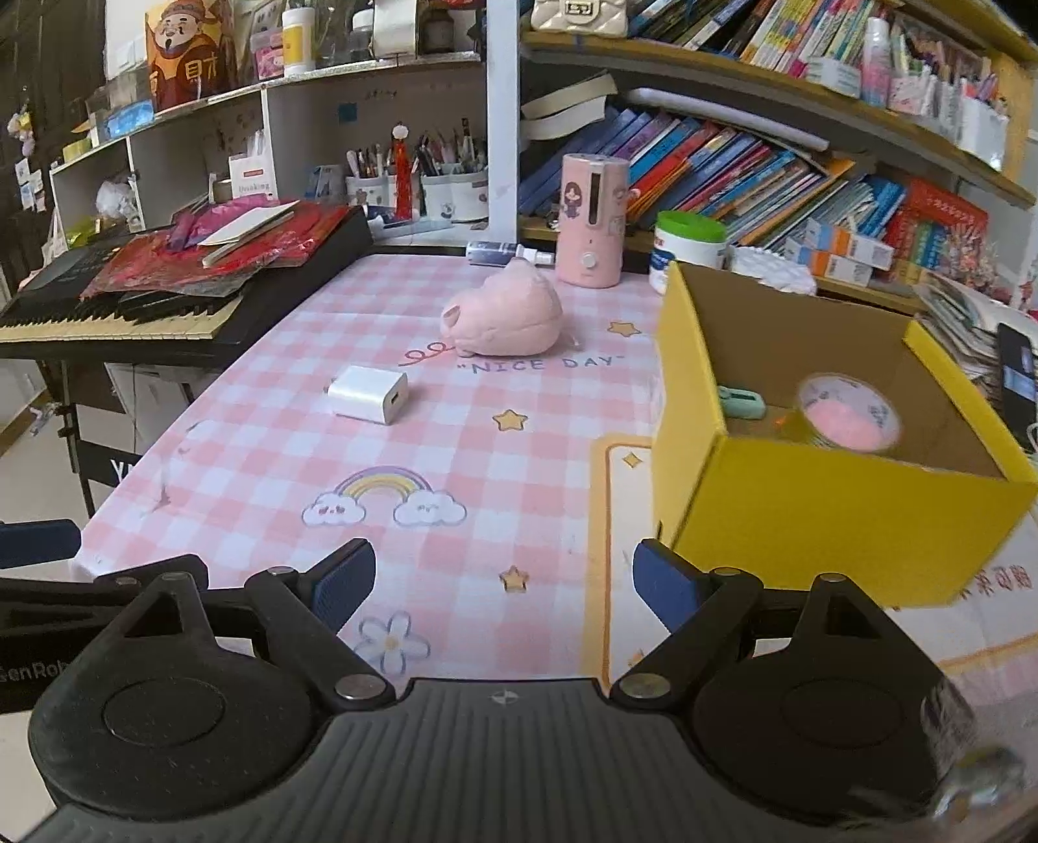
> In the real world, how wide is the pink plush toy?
4.1 inches.
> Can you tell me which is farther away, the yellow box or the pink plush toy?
The pink plush toy.
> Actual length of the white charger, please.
2.5 inches.
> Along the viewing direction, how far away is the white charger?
13.9 inches.
